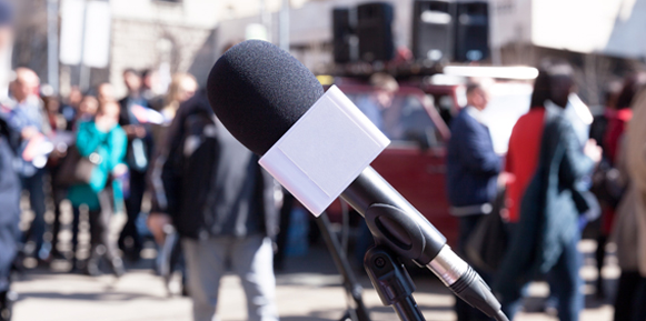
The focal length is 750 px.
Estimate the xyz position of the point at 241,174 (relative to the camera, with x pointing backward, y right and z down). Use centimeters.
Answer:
(-396, -43, 8)

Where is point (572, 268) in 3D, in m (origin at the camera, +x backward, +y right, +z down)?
(-4.10, 1.35, 0.59)

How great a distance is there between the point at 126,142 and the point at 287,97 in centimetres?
675

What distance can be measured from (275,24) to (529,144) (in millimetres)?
32481

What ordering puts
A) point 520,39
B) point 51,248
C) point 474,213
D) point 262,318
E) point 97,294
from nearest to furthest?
point 262,318, point 474,213, point 97,294, point 51,248, point 520,39

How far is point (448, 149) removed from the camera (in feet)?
19.0

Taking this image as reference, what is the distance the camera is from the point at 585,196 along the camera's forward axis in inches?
165

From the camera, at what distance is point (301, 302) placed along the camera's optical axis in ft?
20.7

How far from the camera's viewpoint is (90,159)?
726cm

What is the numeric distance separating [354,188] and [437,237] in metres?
0.16

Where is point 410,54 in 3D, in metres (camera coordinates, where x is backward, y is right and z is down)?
(-11.00, 1.28, -1.54)

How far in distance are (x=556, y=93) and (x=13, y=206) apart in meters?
3.04

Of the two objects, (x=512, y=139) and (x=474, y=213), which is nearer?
(x=512, y=139)

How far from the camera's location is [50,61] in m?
22.3

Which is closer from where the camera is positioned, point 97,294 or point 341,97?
point 341,97

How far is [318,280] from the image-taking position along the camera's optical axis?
7.29 meters

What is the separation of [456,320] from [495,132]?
6.41ft

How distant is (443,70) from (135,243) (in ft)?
12.5

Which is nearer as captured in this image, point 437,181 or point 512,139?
point 512,139

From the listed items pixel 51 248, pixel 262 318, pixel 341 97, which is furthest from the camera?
pixel 51 248

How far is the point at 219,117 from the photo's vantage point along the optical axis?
1359 mm

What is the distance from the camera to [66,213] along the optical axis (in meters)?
12.4

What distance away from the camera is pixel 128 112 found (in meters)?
8.26
